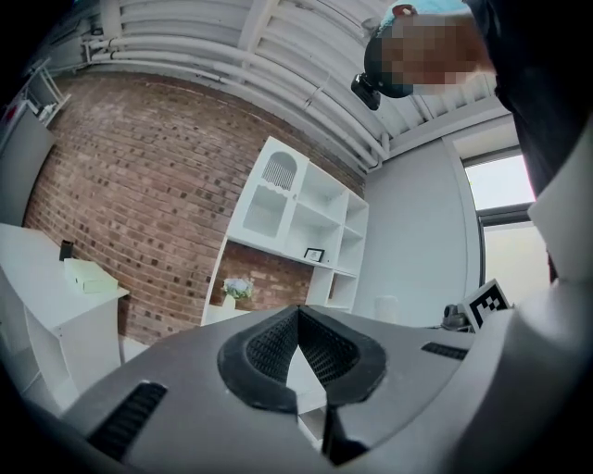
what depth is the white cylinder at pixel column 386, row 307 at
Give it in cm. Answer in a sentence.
The camera is separated from the white cylinder at pixel column 386, row 307 by 18.7 centimetres.
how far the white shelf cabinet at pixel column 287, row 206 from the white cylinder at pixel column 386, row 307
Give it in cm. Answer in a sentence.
A string stretched from the white shelf cabinet at pixel column 287, row 206 to the white cylinder at pixel column 386, row 307 would measure 68.1 centimetres.
